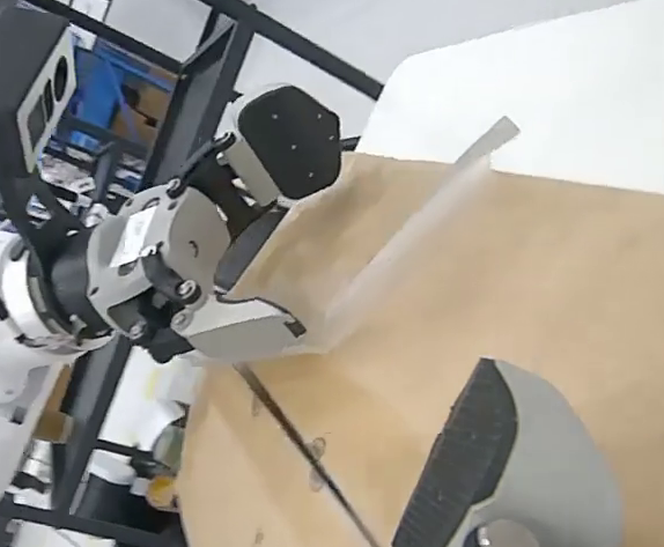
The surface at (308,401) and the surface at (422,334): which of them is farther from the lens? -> The surface at (308,401).
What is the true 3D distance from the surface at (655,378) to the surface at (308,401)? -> ~14cm.
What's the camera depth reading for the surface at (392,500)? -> ~19cm.
